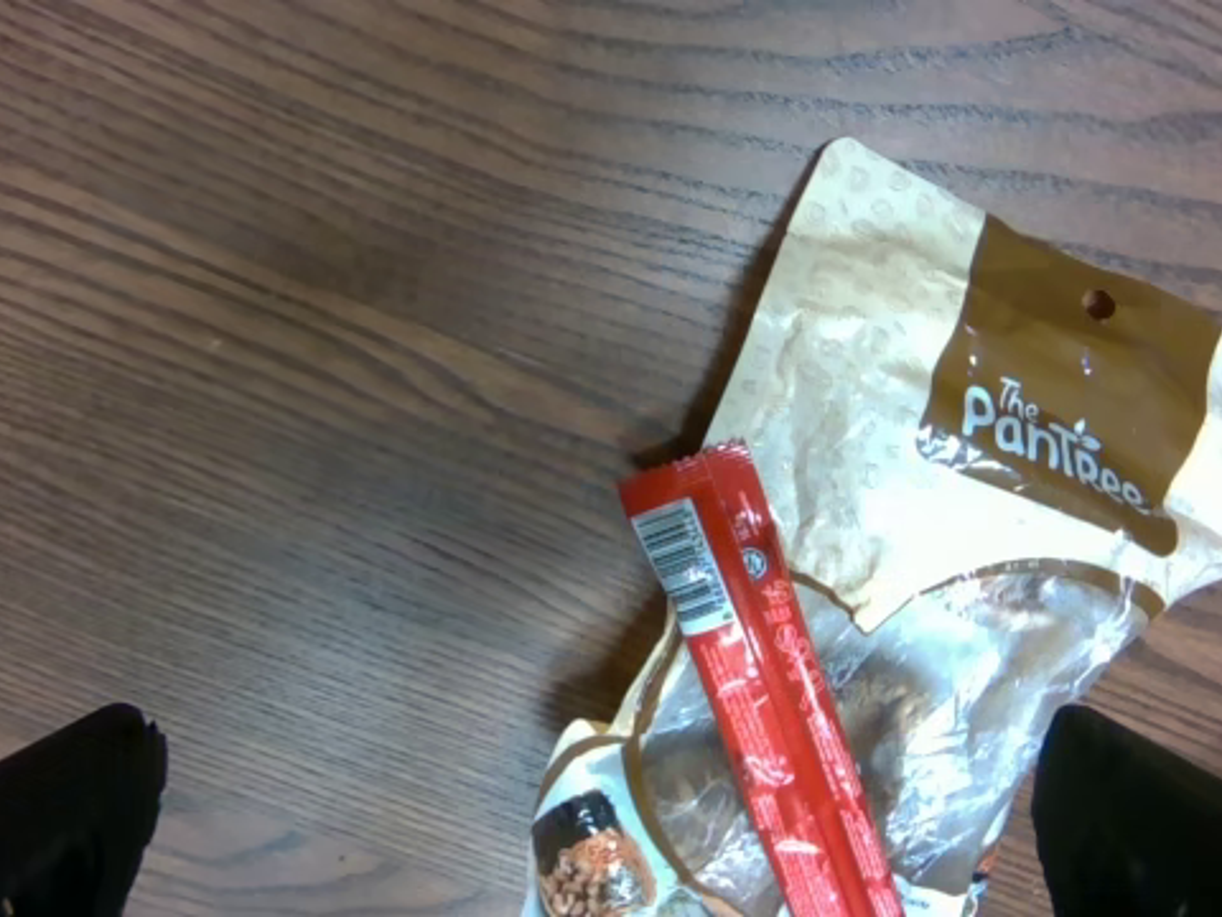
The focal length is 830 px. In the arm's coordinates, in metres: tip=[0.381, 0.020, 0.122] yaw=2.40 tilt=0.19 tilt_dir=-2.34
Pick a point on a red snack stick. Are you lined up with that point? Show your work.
Red snack stick: pixel (696, 500)
Going straight down, the gripper lands at: (577, 461)
Error right in the image ≈ 0.029 m
Error up in the image ≈ -0.005 m
Image right, in the arm's axes = (cos(yaw), sin(yaw)) = (cos(2.40), sin(2.40)) = (-0.737, 0.675)
Image up, in the arm's axes = (-sin(yaw), cos(yaw)) = (-0.675, -0.737)
Move = error right * image right + error up * image up = 0.029 * (-0.737, 0.675) + (-0.005) * (-0.675, -0.737) = (-0.018, 0.023) m
New position = tip + move = (0.381, 0.020) + (-0.018, 0.023) = (0.363, 0.043) m
Distance to move = sqrt((-0.018)^2 + 0.023^2) = 0.029 m
Lined up (within 0.02 m)? 0.029 >= 0.02, so no
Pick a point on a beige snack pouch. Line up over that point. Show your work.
Beige snack pouch: pixel (1034, 447)
Going straight down, the gripper lands at: (577, 461)
Error right in the image ≈ 0.107 m
Error up in the image ≈ 0.010 m
Image right, in the arm's axes = (cos(yaw), sin(yaw)) = (cos(2.40), sin(2.40)) = (-0.737, 0.675)
Image up, in the arm's axes = (-sin(yaw), cos(yaw)) = (-0.675, -0.737)
Move = error right * image right + error up * image up = 0.107 * (-0.737, 0.675) + 0.010 * (-0.675, -0.737) = (-0.086, 0.065) m
New position = tip + move = (0.381, 0.020) + (-0.086, 0.065) = (0.295, 0.085) m
Distance to move = sqrt((-0.086)^2 + 0.065^2) = 0.108 m
Lined up to begin with (within 0.02 m)? 0.108 >= 0.02, so no
